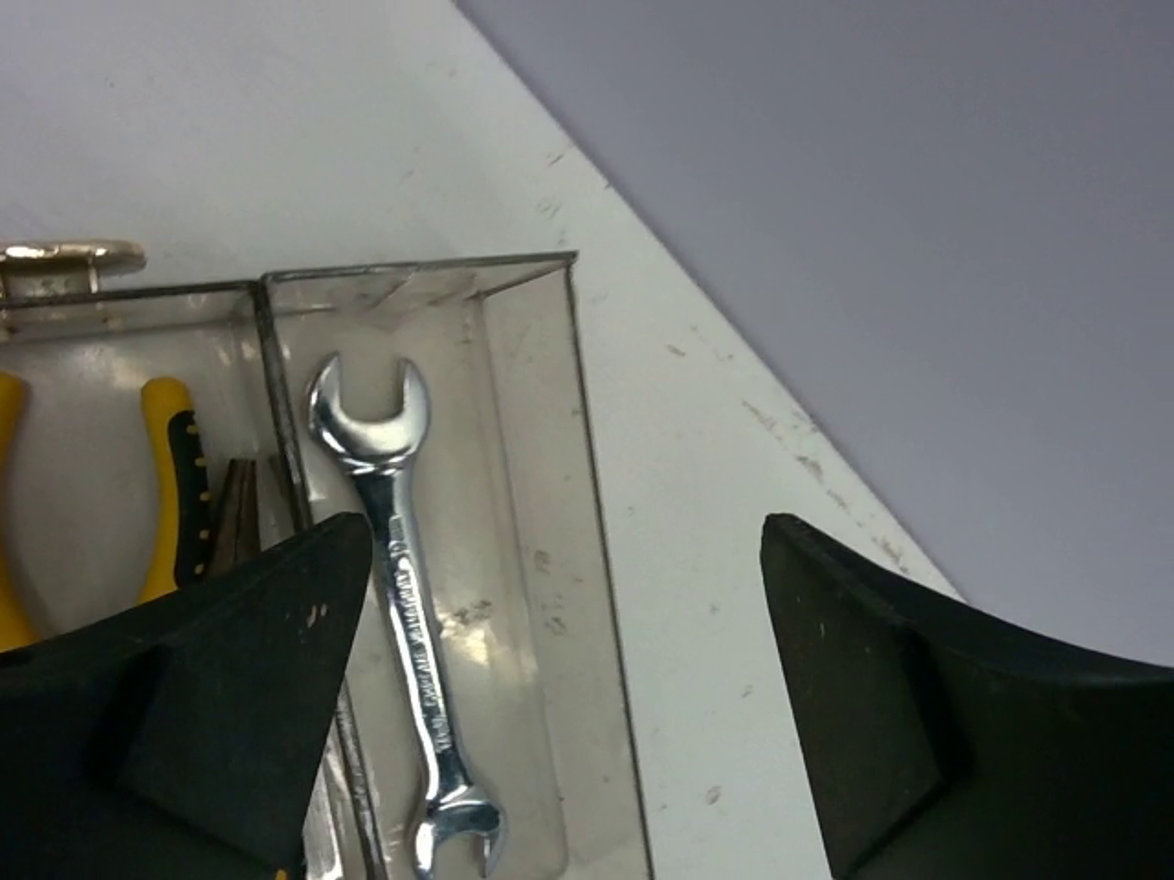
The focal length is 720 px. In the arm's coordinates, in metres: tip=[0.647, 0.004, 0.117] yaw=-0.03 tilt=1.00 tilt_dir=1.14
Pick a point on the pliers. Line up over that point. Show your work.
Pliers: pixel (180, 466)
Where the gripper would land: (416, 502)
Error right in the image ≈ -0.068 m
Error up in the image ≈ 0.013 m
Image right, in the arm's axes = (cos(yaw), sin(yaw)) = (cos(-0.03), sin(-0.03)) = (1.000, -0.030)
Image up, in the arm's axes = (-sin(yaw), cos(yaw)) = (0.030, 1.000)
Move = error right × image right + error up × image up = -0.068 × (1.000, -0.030) + 0.013 × (0.030, 1.000) = (-0.068, 0.015) m
New position = tip + move = (0.647, 0.004) + (-0.068, 0.015) = (0.579, 0.019) m
Distance to move = √((-0.068)² + 0.015²) = 0.070 m
Lined up before the move (within 0.02 m)? 0.070 ≥ 0.02, so no
